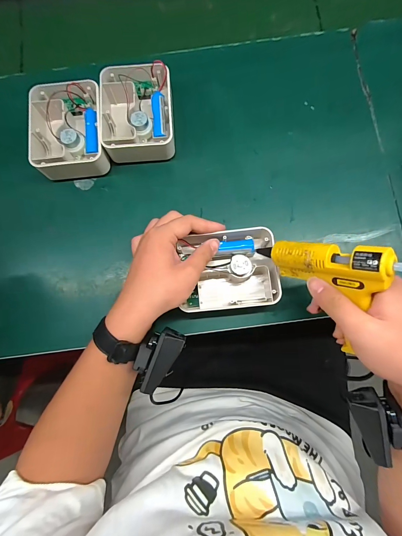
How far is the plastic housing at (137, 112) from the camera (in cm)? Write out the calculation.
Opposite edges: (137, 64), (137, 162)
Actual size: about 14.3 cm
Apparent size = 162 - 64 = 98 px
Focal length: about 270 px
Distance = focal length * actual size / apparent size = 270 * 14.3 / 98 = 39.4 cm
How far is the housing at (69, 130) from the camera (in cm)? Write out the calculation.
Opposite edges: (69, 81), (69, 180)
Actual size: about 14.3 cm
Apparent size = 180 - 81 = 99 px
Distance = focal length * actual size / apparent size = 270 * 14.3 / 99 = 39.0 cm
